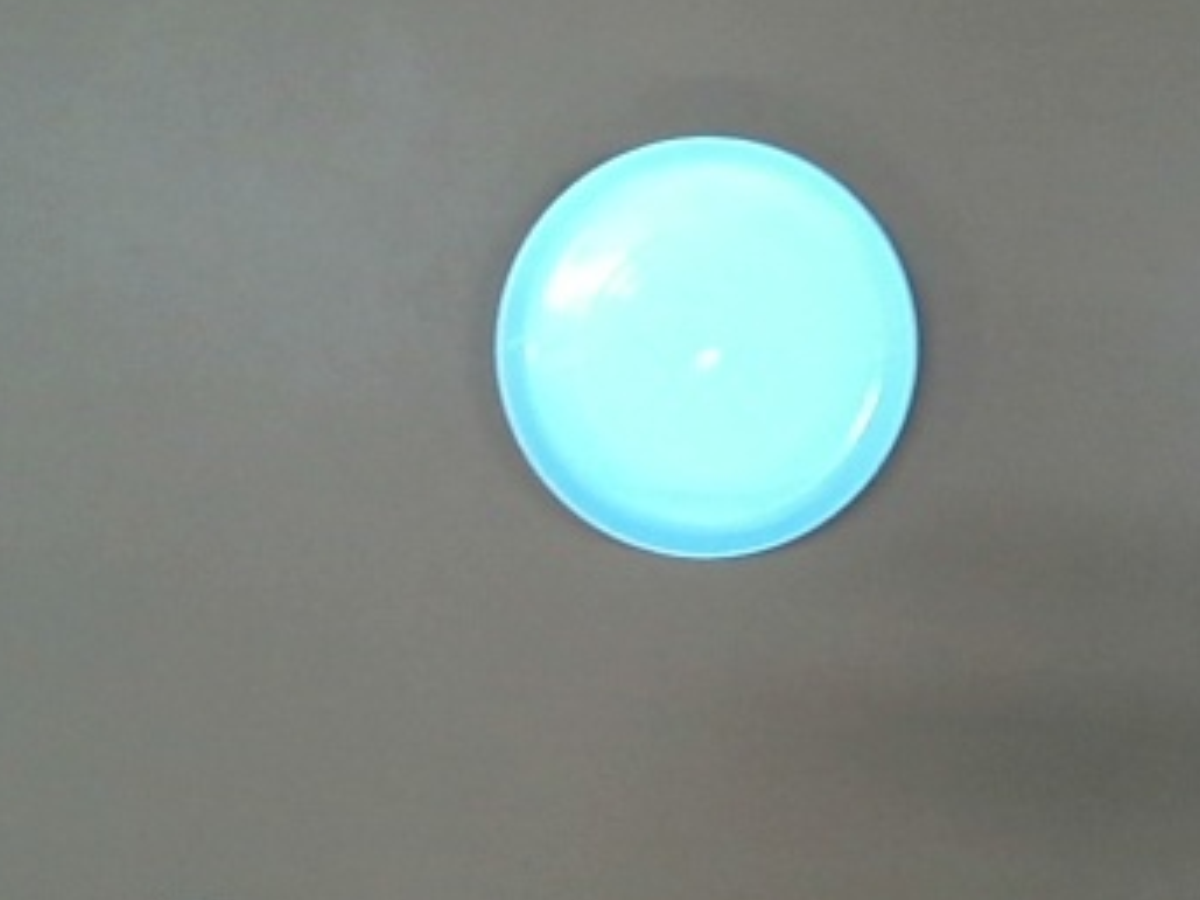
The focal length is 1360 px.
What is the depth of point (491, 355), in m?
0.621
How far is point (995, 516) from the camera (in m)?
0.625
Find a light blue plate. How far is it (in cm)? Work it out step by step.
Pixel: (704, 355)
Endpoints: (706, 138), (706, 555)
Size in the image = 555 - 138 = 417 px
Real size ≈ 18.5 cm
Depth = focal length * real size / size in the image = 1360 * 18.5 / 417 = 60.3 cm
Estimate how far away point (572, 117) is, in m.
0.612
